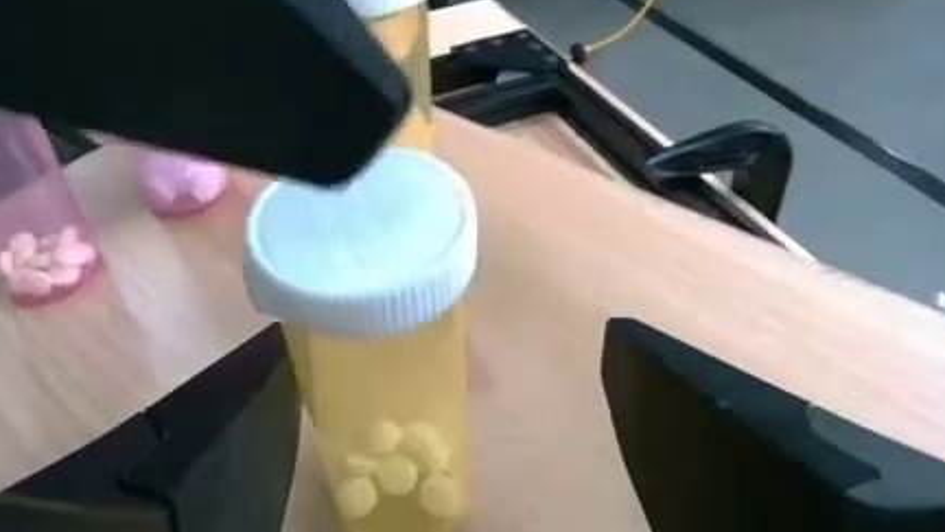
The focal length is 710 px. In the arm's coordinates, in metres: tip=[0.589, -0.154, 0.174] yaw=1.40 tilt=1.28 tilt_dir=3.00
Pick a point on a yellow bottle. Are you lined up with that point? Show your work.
Yellow bottle: pixel (364, 368)
Going straight down, the gripper lands at: (470, 443)
Offset right in the picture ≈ -0.013 m
Offset up in the picture ≈ -0.018 m (as if seen from straight overhead; perspective puts the point's pixel above the landing spot)
Picture right, in the arm's axes = (cos(yaw), sin(yaw)) = (cos(1.40), sin(1.40)) = (0.170, 0.985)
Picture up, in the arm's axes = (-sin(yaw), cos(yaw)) = (-0.985, 0.170)
Move = offset right · picture right + offset up · picture up = -0.013 · (0.170, 0.985) + (-0.018) · (-0.985, 0.170) = (0.016, -0.016) m
Target = tip + move = (0.589, -0.154) + (0.016, -0.016) = (0.605, -0.170) m
Distance to move = √(0.016² + (-0.016)²) = 0.023 m
Lined up (within 0.02 m)? 0.023 ≥ 0.02, so no
